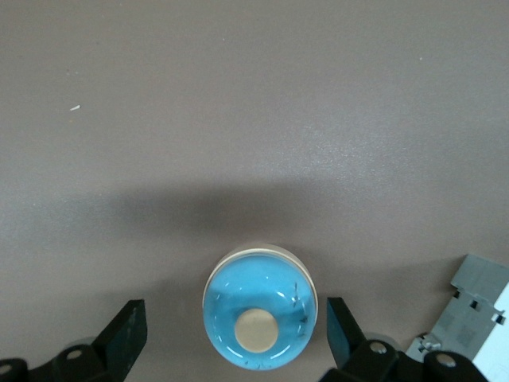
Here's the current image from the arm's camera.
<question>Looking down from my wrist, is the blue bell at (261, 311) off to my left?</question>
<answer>No.</answer>
